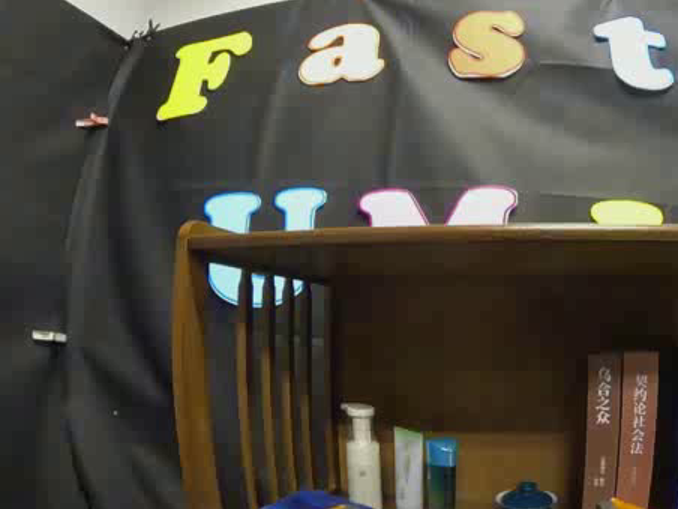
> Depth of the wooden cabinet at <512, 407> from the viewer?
0.620 m
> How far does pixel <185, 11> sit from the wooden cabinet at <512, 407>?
1.899 m
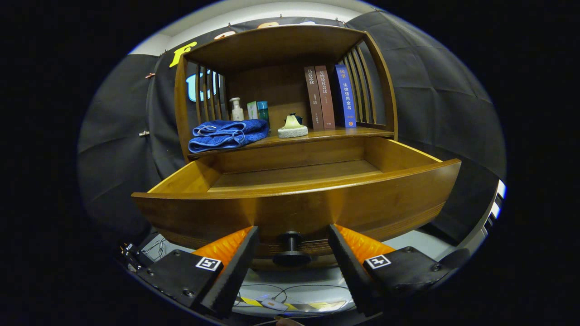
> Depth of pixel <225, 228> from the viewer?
0.135 m
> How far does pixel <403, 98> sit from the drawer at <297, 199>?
0.993 m
